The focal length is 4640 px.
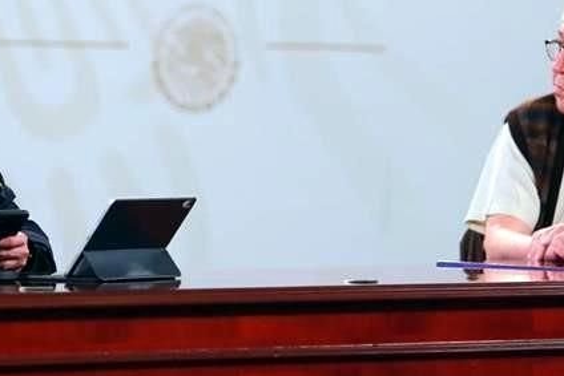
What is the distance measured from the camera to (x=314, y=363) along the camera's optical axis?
7.36 metres

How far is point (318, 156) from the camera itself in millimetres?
12197

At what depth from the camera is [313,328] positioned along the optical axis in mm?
7364

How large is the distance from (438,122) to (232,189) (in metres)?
0.68

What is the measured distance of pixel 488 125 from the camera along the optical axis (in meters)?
12.5

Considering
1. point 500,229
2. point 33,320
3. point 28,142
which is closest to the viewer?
point 33,320

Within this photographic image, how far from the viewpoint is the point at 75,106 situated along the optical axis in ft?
38.3

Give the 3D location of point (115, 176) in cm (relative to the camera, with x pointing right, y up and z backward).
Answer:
(-42, 3, -1176)

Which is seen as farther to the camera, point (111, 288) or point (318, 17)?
point (318, 17)

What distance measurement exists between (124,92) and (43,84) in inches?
10.5

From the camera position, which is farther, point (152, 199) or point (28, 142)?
point (28, 142)

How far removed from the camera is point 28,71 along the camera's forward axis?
11.6m

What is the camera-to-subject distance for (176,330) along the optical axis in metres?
7.13

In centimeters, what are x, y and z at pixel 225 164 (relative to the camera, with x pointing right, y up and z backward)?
(-15, 6, -1203)

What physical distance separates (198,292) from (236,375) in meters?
0.16

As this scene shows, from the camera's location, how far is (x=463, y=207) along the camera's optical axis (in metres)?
12.4

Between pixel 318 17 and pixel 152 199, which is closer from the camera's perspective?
pixel 152 199

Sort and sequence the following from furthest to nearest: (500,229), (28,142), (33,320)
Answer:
(28,142) → (500,229) → (33,320)

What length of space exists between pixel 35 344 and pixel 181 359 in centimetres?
30

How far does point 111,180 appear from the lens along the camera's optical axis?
11747mm

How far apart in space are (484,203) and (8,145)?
2.12m

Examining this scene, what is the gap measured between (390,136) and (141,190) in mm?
808

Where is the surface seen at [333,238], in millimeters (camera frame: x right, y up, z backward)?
(134, -132, -12178)
